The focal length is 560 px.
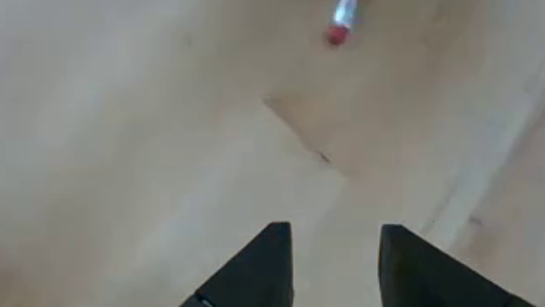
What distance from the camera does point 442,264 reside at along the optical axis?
0.279 ft

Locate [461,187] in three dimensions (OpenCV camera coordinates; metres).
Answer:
(0.077, 0.014, 0.225)

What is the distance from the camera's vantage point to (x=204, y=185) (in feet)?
0.624

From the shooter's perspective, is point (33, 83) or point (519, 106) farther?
point (519, 106)

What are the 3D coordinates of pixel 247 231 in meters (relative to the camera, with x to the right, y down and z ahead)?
(-0.008, 0.027, 0.191)

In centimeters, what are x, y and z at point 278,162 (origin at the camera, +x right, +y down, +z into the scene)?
(0.2, 0.3, 20.1)

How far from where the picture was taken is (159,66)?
195mm

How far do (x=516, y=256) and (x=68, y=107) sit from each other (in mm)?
181

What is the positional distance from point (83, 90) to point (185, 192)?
0.047 meters

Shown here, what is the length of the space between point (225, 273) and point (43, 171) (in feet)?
0.369

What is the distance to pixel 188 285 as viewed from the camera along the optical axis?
0.592ft

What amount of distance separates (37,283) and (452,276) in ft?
0.428

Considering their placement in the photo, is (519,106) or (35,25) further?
(519,106)

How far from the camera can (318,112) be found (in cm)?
21.1

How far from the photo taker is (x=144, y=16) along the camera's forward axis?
0.197 metres

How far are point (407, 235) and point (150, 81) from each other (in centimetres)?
12.1

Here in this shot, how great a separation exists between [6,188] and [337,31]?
132 mm

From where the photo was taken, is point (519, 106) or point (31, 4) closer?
point (31, 4)

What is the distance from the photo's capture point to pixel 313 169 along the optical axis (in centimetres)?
20.5

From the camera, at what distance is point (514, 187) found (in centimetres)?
23.4

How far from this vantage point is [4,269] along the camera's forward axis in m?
0.164
